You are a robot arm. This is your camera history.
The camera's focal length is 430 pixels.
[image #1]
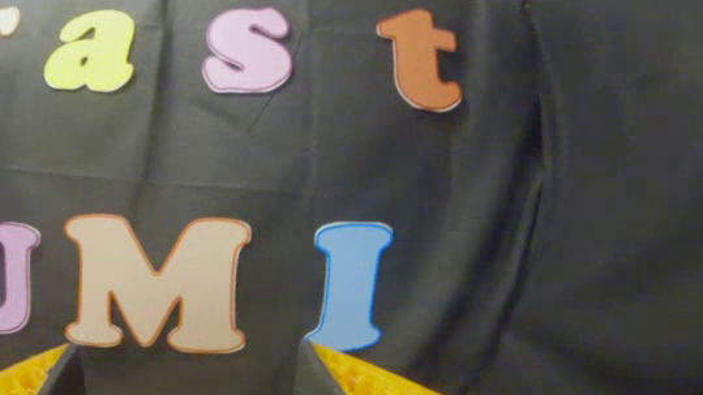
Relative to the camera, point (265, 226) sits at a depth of 83.7 cm.
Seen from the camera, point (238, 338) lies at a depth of 79.1 cm.
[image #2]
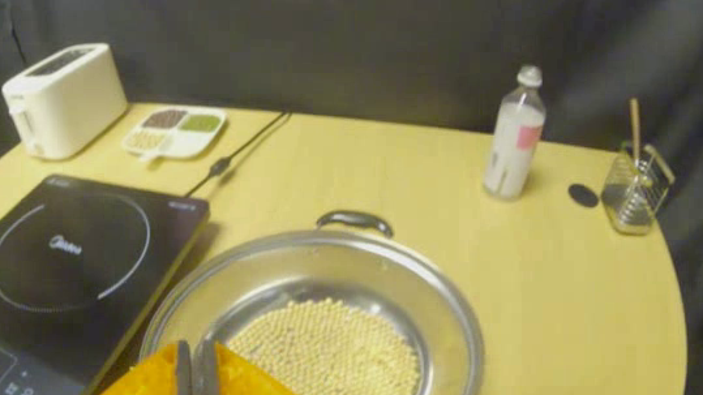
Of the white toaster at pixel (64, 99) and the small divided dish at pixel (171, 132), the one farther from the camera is the small divided dish.
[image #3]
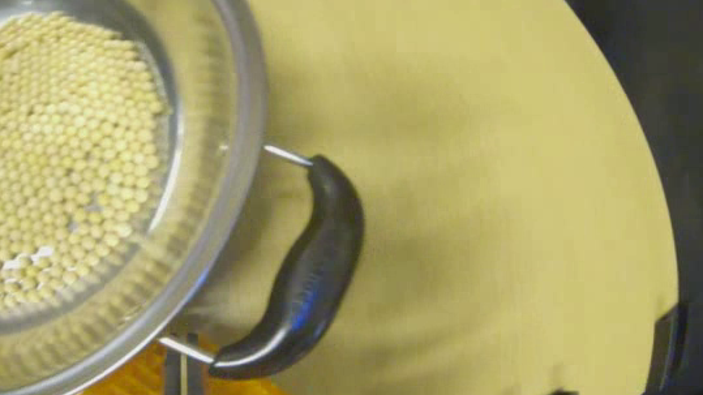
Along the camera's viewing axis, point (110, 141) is 17.9 cm out.
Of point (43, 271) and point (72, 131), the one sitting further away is point (72, 131).
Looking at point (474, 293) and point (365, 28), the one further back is point (365, 28).
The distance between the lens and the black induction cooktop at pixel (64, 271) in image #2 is 34.7 cm.
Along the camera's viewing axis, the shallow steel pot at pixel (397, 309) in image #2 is 40.8 cm out.
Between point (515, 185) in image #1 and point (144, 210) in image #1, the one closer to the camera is point (144, 210) in image #1.
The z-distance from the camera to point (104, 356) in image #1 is 71.1 cm.
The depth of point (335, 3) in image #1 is 101.4 cm.
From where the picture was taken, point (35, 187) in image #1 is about 72.2 cm away.
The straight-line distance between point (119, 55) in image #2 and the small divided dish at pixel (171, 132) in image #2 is 25.2 cm.
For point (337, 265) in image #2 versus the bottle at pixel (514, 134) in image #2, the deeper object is the bottle at pixel (514, 134) in image #2.
